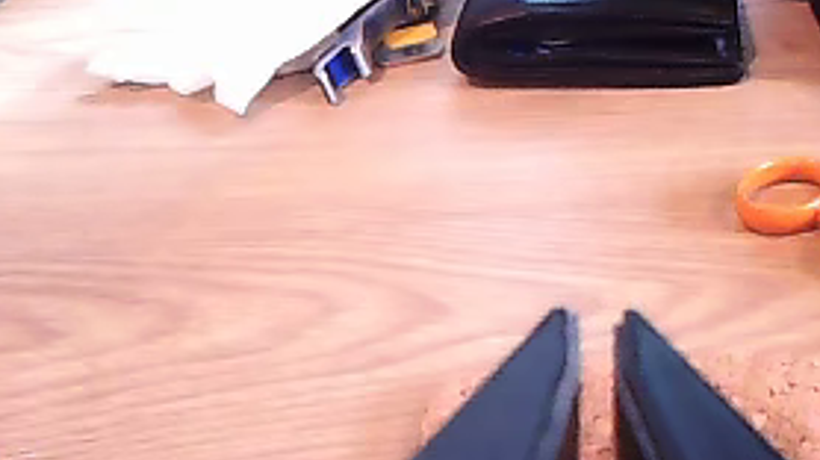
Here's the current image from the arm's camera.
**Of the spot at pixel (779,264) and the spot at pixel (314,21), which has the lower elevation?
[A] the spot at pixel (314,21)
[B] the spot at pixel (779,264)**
B

